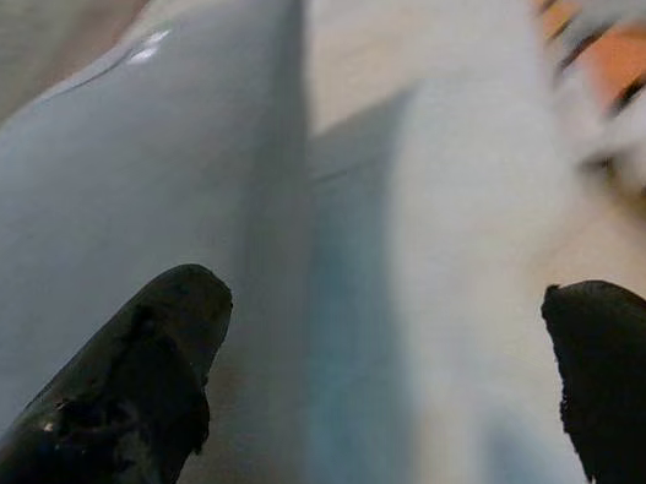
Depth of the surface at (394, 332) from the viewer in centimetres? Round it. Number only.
22

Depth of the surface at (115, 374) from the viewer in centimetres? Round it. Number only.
7

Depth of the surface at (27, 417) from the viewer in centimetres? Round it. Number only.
6

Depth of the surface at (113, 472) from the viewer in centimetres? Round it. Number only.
6

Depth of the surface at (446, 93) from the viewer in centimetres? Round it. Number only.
29

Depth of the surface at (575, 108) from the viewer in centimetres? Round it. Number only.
21

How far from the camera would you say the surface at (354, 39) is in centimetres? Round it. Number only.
40

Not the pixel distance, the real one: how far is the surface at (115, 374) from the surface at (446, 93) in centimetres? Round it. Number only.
26

